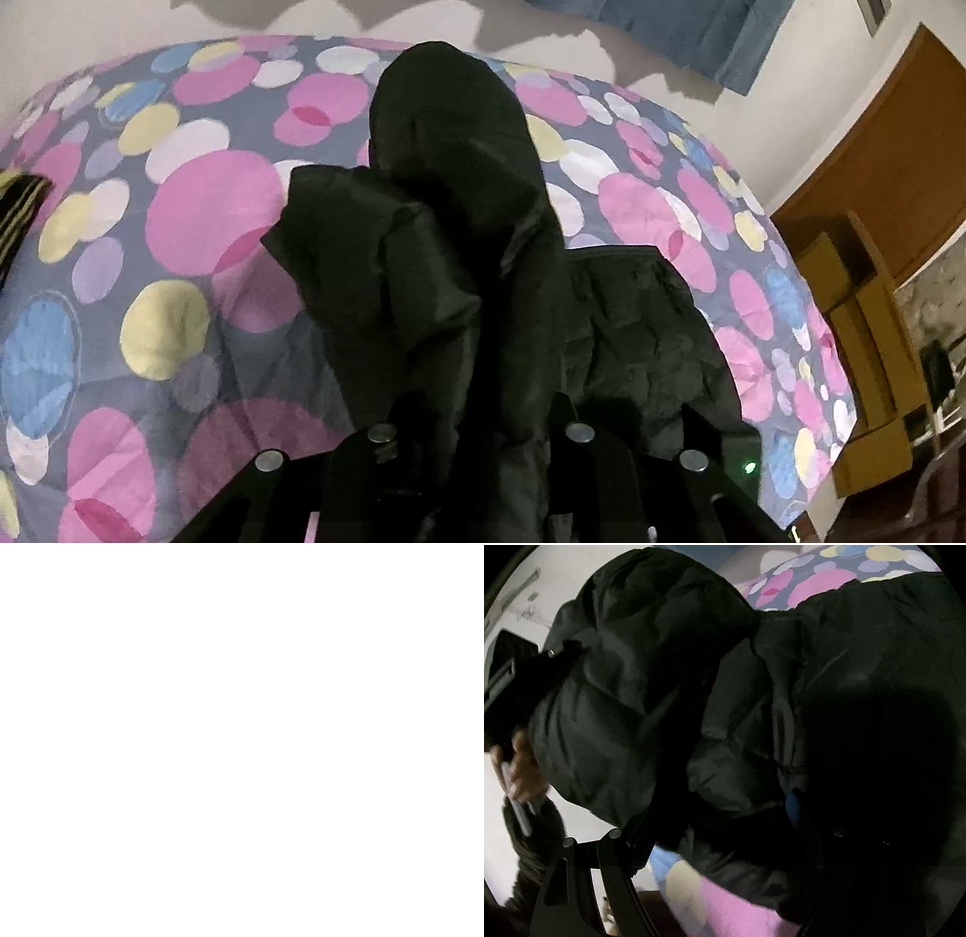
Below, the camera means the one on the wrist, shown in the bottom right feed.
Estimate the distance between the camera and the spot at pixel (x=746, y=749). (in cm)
The camera depth at the spot at pixel (x=746, y=749) is 11.1 cm.
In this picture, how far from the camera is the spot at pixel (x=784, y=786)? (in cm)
The spot at pixel (x=784, y=786) is at a depth of 10.9 cm.
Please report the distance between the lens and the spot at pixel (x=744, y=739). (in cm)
The spot at pixel (x=744, y=739) has a depth from the camera of 11.2 cm.
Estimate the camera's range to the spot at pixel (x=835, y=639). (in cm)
From where the picture was taken, the spot at pixel (x=835, y=639) is about 11.6 cm away.
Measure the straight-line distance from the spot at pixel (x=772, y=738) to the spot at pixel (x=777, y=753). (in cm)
As the crow flies, the spot at pixel (x=772, y=738) to the spot at pixel (x=777, y=753) is 1.0 cm.
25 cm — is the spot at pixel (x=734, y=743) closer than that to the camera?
yep
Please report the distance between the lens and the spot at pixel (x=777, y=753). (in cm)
In this image, the depth of the spot at pixel (x=777, y=753) is roughly 11.4 cm.
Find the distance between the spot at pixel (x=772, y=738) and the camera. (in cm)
The z-distance from the camera to the spot at pixel (x=772, y=738) is 11.6 cm.
